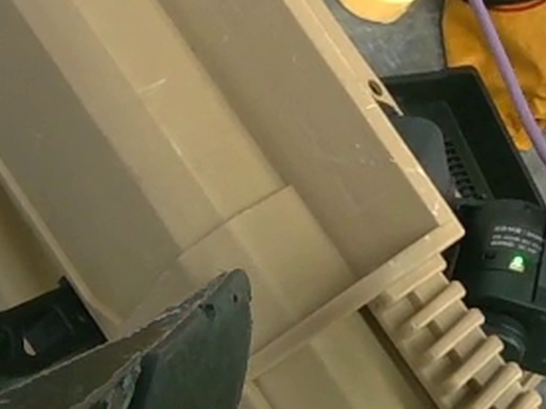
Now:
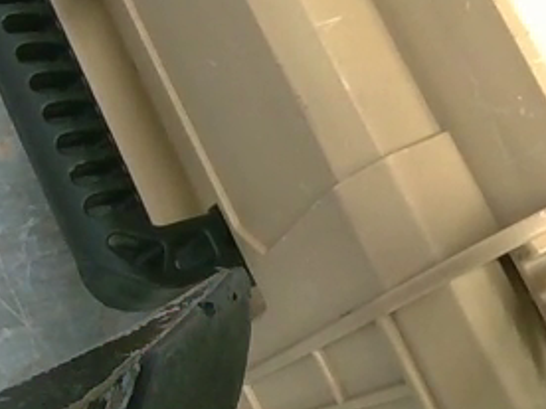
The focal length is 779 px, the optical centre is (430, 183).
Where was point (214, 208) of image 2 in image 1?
[63, 281]
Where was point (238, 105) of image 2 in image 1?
[69, 177]
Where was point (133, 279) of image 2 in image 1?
out of view
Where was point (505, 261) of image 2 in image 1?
[364, 312]
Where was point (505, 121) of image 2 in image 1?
[346, 170]
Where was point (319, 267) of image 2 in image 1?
hidden
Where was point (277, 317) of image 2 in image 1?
hidden
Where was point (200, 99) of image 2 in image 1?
[30, 171]
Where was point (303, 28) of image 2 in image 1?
[125, 95]
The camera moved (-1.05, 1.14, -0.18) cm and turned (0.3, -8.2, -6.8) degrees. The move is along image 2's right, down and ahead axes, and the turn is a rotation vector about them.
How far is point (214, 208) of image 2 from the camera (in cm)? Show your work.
In image 1: (63, 281)
Lens distortion: small
Corrected for the turn = (63, 281) rotated by (-0.3, 8.2, 6.8) degrees = (183, 244)
Parallax in y = 244 - 208 = 36 px
Pixels from centre = 244 - 183 = 61 px
Depth = (focal length * move down - pixels from centre * move ahead) / parallax = (779 * 1.14 - 61 * (-0.18)) / 36 = (888.06 - (-10.98)) / 36 = 899.04 / 36 = 25.0 cm
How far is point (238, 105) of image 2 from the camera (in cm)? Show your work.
In image 1: (69, 177)
Lens distortion: small
Corrected for the turn = (69, 177) rotated by (-0.3, 8.2, 6.8) degrees = (199, 147)
Parallax in y = 147 - 105 = 42 px
Pixels from centre = 147 - 183 = -36 px
Depth = (focal length * move down - pixels from centre * move ahead) / parallax = (779 * 1.14 - (-36) * (-0.18)) / 42 = (888.06 - 6.48) / 42 = 881.58 / 42 = 21.0 cm
